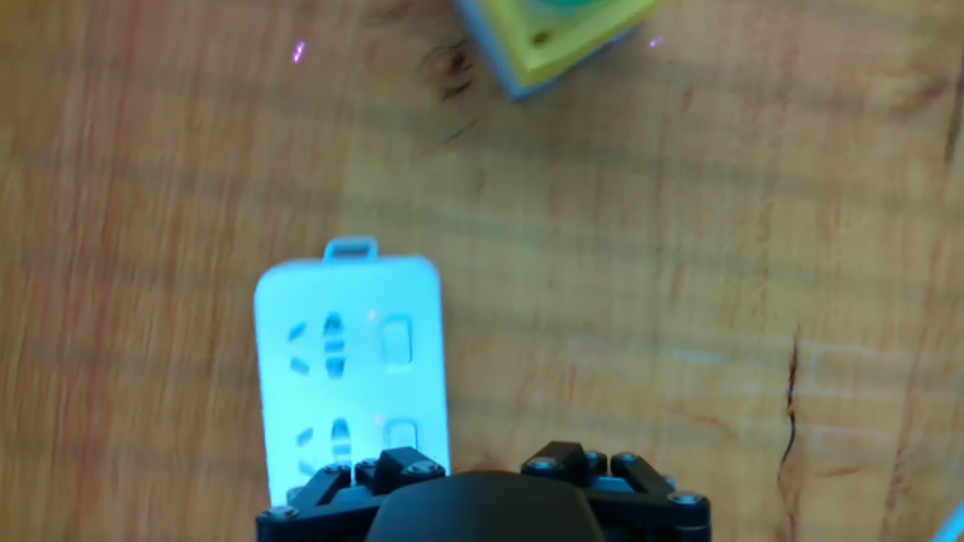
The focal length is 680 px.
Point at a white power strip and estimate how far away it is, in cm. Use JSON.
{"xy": [347, 306], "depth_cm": 27.5}
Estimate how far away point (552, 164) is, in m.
0.305
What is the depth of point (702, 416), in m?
0.319
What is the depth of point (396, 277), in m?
0.276
